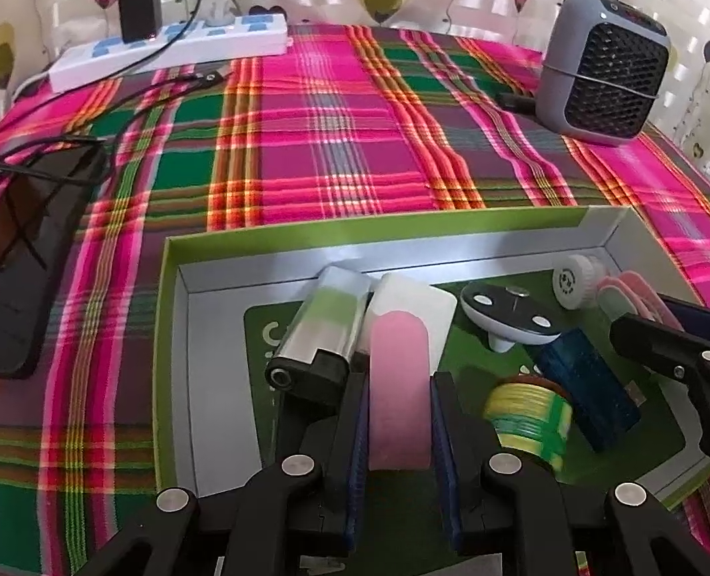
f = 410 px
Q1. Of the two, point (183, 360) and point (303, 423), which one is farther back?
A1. Point (183, 360)

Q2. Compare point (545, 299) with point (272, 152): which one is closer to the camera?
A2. Point (545, 299)

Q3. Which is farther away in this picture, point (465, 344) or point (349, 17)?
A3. Point (349, 17)

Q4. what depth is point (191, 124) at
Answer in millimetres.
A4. 257 mm

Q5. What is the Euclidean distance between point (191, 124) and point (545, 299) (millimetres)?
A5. 252 mm

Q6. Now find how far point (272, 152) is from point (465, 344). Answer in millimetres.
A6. 163 mm

